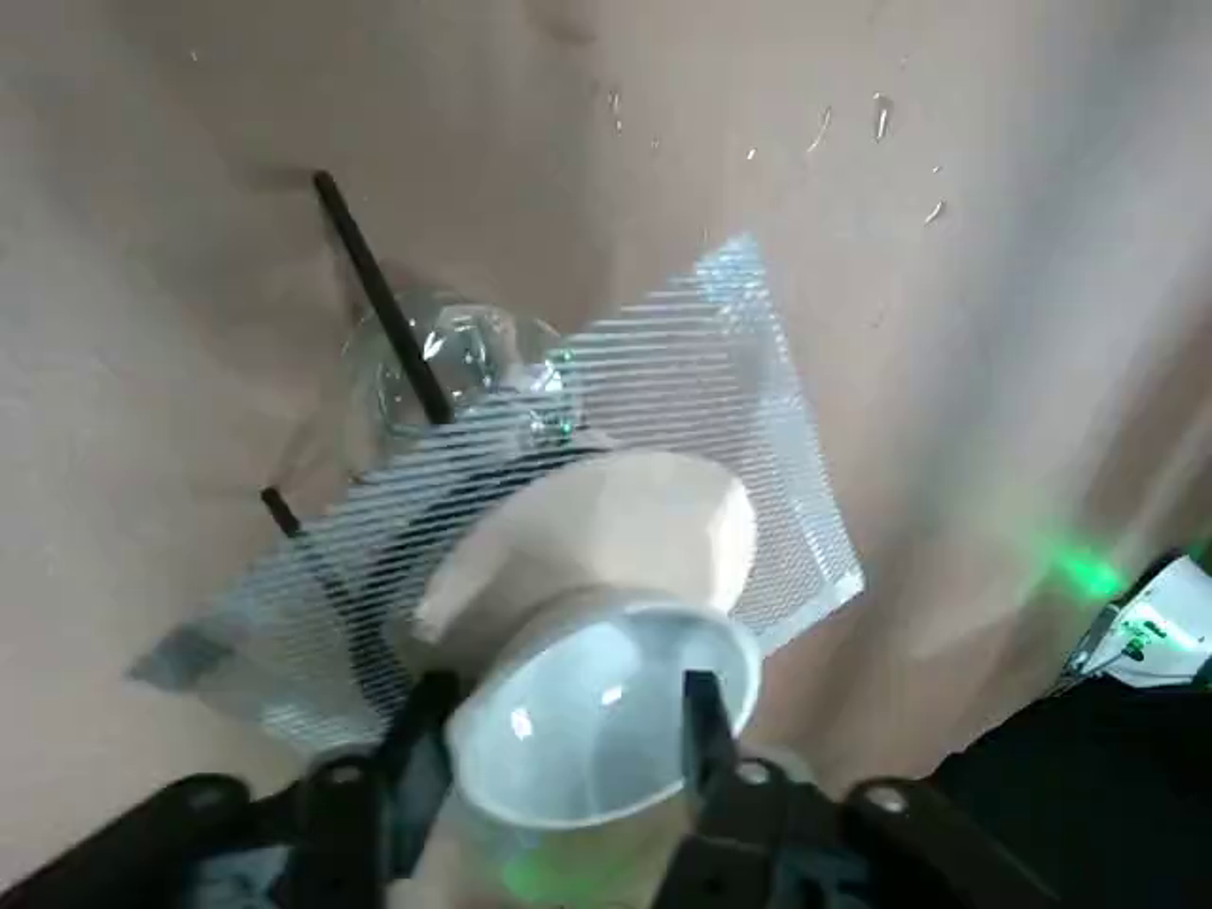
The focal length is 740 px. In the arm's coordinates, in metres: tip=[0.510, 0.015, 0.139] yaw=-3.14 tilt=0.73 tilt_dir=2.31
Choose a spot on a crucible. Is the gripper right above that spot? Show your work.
Crucible: at (601, 642)
Where the gripper would land: (570, 703)
Gap right in the image: about 0.007 m
Gap up in the image: about 0.017 m
Image right, in the arm's axes = (cos(yaw), sin(yaw)) = (cos(-3.14), sin(-3.14)) = (-1.000, -0.002)
Image up, in the arm's axes = (-sin(yaw), cos(yaw)) = (0.002, -1.000)
Move = gap right * image right + gap up * image up = 0.007 * (-1.000, -0.002) + 0.017 * (0.002, -1.000) = (-0.007, -0.017) m
Goal = tip + move = (0.510, 0.015) + (-0.007, -0.017) = (0.503, -0.002) m
Length of the move = sqrt((-0.007)^2 + (-0.017)^2) = 0.018 m
Lined up (within 0.02 m)? 0.018 < 0.02, so yes
